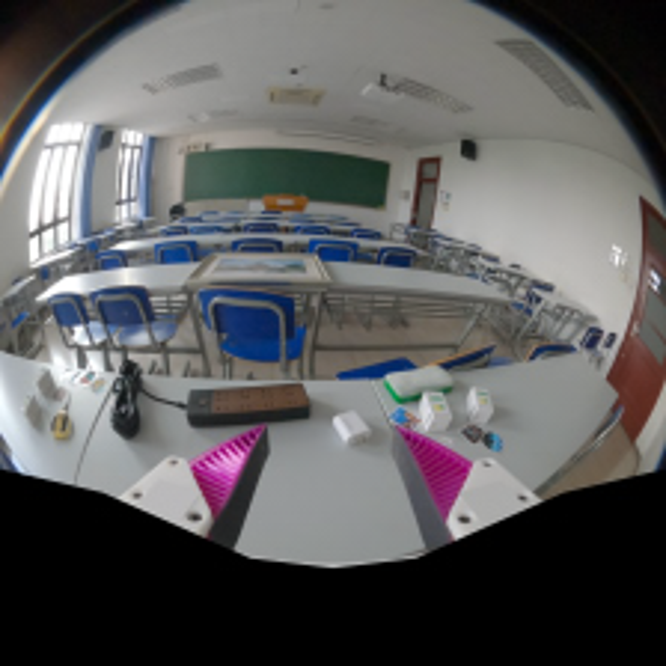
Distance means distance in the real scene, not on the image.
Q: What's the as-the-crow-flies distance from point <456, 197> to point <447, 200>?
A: About 35.0 centimetres.
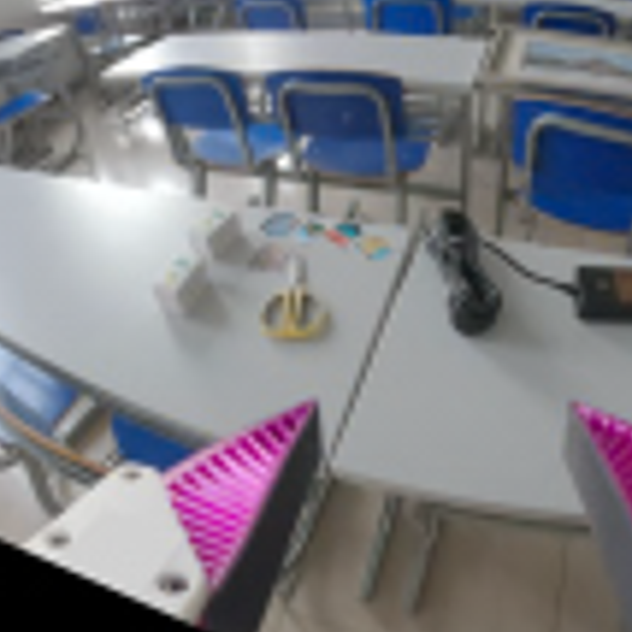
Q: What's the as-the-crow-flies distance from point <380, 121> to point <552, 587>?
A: About 123.9 centimetres.
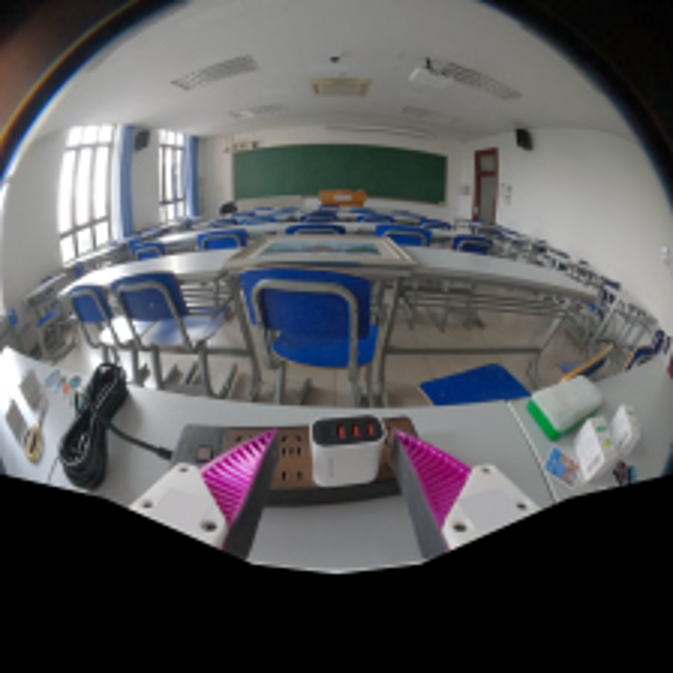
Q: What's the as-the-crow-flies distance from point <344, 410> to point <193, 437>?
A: About 16.4 centimetres.
